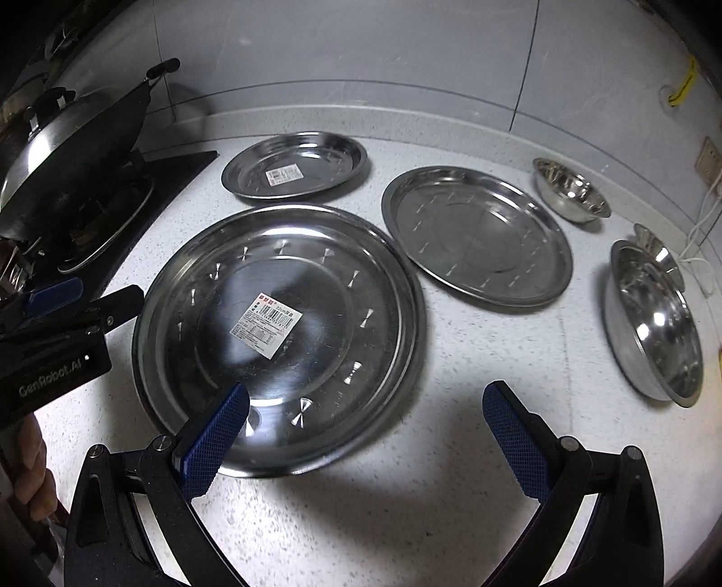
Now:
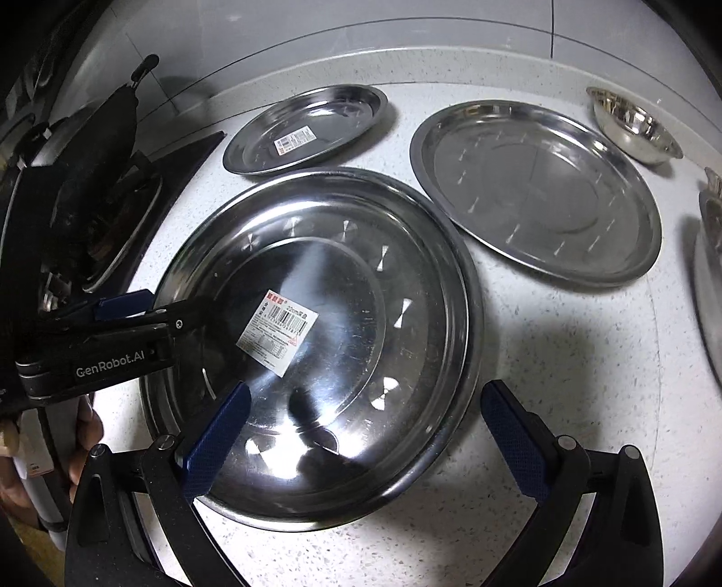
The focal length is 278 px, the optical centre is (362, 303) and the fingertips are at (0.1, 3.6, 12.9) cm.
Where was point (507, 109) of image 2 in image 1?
[461, 174]
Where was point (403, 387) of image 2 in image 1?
[366, 369]
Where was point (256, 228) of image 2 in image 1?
[249, 243]
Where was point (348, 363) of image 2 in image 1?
[325, 350]
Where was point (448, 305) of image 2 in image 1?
[401, 316]
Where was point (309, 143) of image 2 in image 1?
[297, 180]
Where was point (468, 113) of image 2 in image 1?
[430, 175]
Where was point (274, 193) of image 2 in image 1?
[267, 218]
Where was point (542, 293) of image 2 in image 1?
[469, 312]
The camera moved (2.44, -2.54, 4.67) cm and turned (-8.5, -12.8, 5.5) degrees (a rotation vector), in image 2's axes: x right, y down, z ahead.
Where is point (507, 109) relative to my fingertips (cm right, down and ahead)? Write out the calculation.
In image 1: (461, 174)
Lens distortion: too large to triangulate
Depth by eye ≈ 17.2 cm
Right of the camera ≈ 12.6 cm
Down from the camera ≈ -16.8 cm
From the fingertips = (right, down, depth) - fingertips = (12.6, -16.8, 17.2) - (0.1, 3.6, 12.9) = (12.5, -20.4, 4.3) cm
Between the fingers? no
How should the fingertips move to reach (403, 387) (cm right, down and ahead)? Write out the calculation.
In image 1: (366, 369)
Lens distortion: small
Without the rotation = (366, 369) rotated by (8.5, 12.8, -5.5) degrees = (433, 324)
Disparity in y = 324 - 387 = -63 px
Pixels from centre = 324 - 303 = 21 px
Depth = (focal length · move down - pixels from centre · move ahead) / disparity = (278 · (-2.54) - 21 · 4.67) / (-63) = (-706.12 - 98.07) / (-63) = -804.19 / (-63) = 12.8 cm
Right of the camera = (x - centre x) · depth / focal length = (403 - 362) · 12.8 / 278 = 1.9 cm
Down from the camera = (y - centre y) · depth / focal length = (387 - 303) · 12.8 / 278 = 3.9 cm
From the fingertips = (right, down, depth) - fingertips = (1.9, 3.9, 12.8) - (0.1, 3.6, 12.9) = (1.8, 0.3, -0.1) cm
Between the fingers? yes
